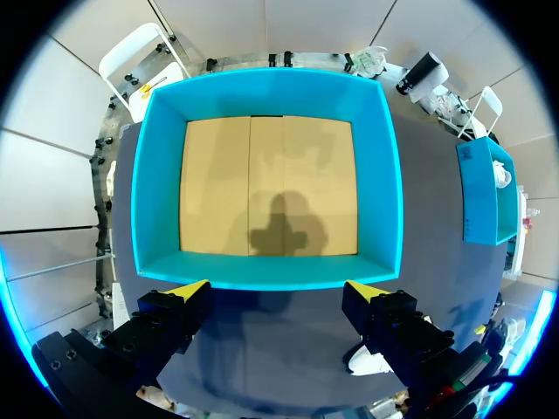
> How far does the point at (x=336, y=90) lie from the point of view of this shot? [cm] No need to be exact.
The z-distance from the camera to the point at (x=336, y=90) is 24 centimeters.
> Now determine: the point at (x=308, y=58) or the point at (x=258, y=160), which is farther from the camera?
Of the point at (x=308, y=58) and the point at (x=258, y=160), the one farther from the camera is the point at (x=308, y=58).
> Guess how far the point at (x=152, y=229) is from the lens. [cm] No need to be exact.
In this image, the depth of the point at (x=152, y=229) is roughly 24 centimeters.
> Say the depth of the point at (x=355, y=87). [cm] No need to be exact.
The estimated depth of the point at (x=355, y=87) from the camera is 23 centimeters.
